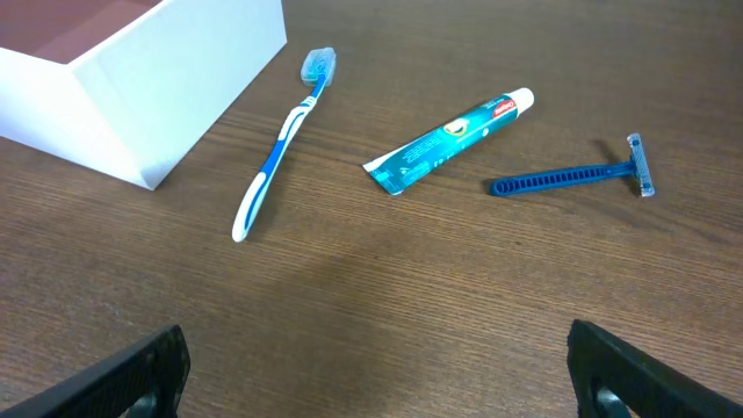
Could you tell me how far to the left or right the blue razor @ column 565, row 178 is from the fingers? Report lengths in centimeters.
Right: 13.6 cm
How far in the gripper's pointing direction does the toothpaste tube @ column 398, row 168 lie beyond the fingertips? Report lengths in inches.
6.7 in
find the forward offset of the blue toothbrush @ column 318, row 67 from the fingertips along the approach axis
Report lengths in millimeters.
262 mm
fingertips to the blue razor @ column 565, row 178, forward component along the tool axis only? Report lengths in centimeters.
17.4 cm
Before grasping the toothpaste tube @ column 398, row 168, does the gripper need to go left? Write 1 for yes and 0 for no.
0
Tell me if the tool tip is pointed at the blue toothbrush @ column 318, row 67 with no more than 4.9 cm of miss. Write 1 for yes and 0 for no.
0
